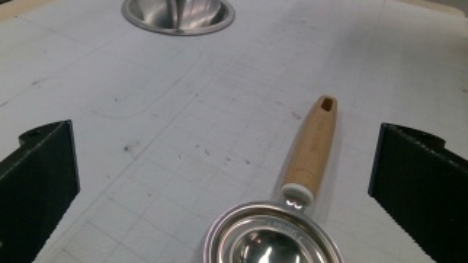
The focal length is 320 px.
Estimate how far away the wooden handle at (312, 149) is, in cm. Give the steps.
Physical size ≈ 2.2 cm
Opposite edges: (295, 144), (327, 154)
Size in pixels = √((327 − 295)² + (154 − 144)²) = 34 px
Depth = focal length × physical size / size in pixels = 320 × 2.2 / 34 = 20.7 cm
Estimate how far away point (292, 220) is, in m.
0.187
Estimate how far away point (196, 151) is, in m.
0.235
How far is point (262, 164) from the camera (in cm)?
23.0
